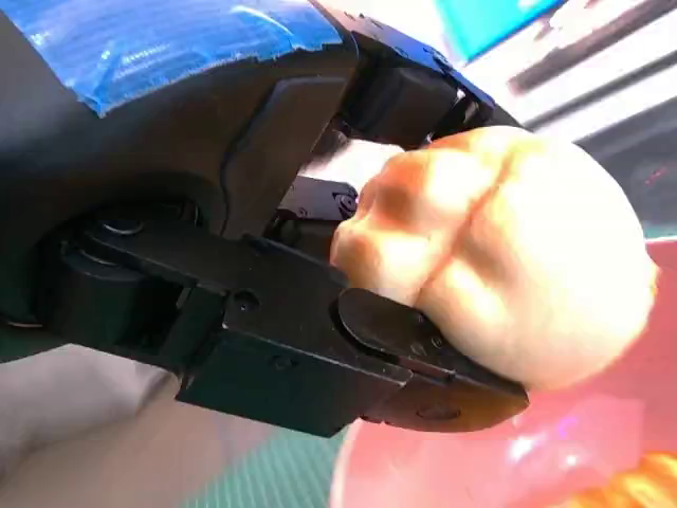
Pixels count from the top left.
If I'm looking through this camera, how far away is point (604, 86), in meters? 0.806 m, roughly.
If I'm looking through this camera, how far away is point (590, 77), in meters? 0.801 m, roughly.
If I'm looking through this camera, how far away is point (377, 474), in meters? 0.170 m, roughly.
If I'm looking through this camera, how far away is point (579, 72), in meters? 0.801 m, roughly.
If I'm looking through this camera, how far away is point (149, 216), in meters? 0.063 m, roughly.
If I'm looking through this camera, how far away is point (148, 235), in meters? 0.061 m, roughly.
